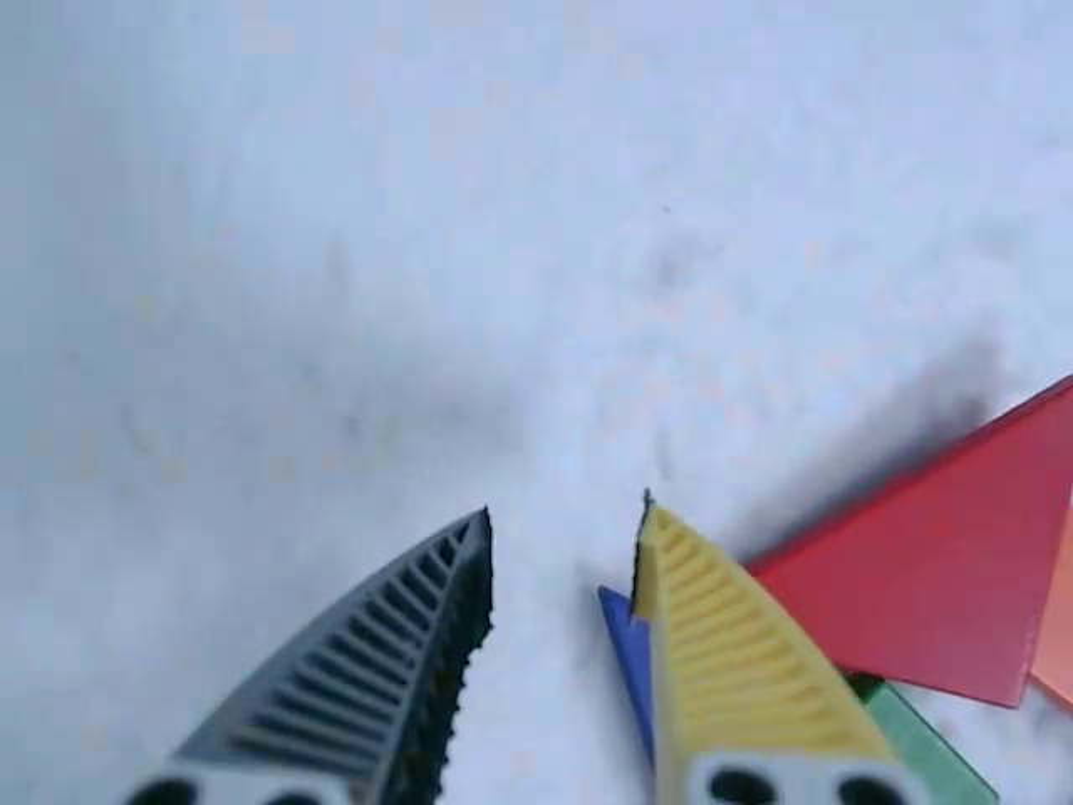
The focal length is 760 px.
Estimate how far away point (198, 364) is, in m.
0.147
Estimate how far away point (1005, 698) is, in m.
0.144
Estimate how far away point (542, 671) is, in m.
0.150
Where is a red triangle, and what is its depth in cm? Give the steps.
Location: (939, 587)
Edge pixels: (909, 471), (1027, 675)
Size in the image = √((1027 − 909)² + (675 − 471)²) = 236 px
True size ≈ 4.4 cm
Distance from the camera = focal length × true size ÷ size in the image = 760 × 4.4 ÷ 236 = 14.2 cm
